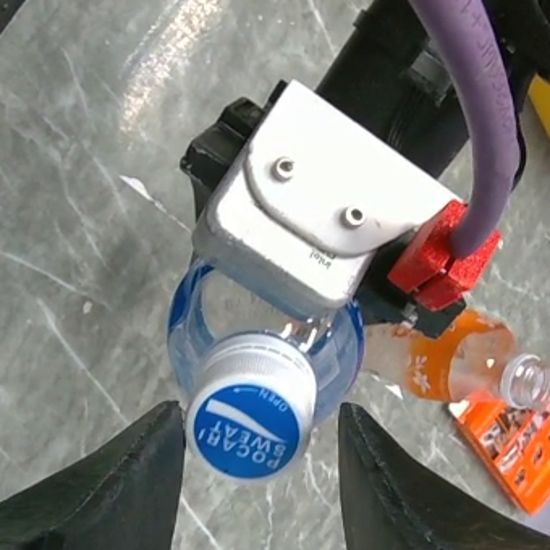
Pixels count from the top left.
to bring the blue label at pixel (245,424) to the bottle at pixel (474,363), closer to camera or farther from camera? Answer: Farther.
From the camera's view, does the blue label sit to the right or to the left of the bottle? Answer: Left.
